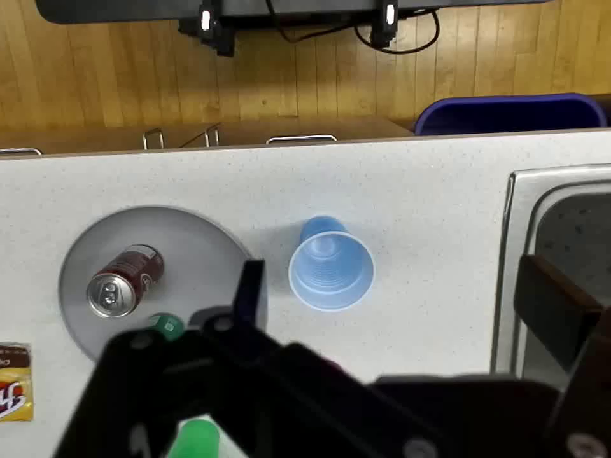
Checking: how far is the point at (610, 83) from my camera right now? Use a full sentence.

The picture puts the point at (610, 83) at a depth of 138.4 cm.

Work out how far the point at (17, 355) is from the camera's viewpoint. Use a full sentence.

Looking through the camera, the point at (17, 355) is about 63.3 cm away.

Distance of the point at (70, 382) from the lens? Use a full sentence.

From the lens, the point at (70, 382) is about 66.1 cm away.

